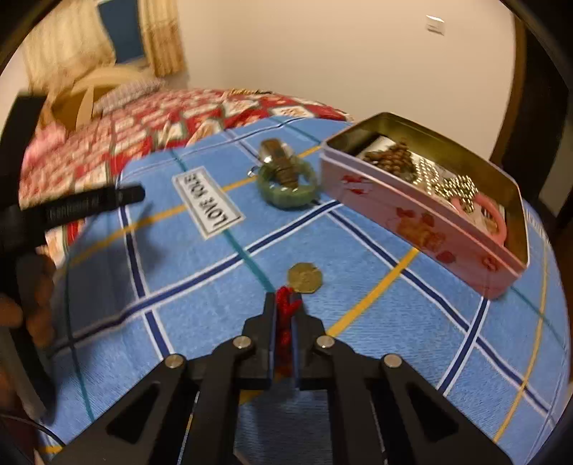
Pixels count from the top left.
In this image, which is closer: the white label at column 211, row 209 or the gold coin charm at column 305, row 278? gold coin charm
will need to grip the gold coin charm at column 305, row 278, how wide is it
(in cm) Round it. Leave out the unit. 2
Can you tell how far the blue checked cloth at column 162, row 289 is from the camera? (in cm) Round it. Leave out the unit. 13
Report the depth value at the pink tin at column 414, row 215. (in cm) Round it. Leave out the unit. 13
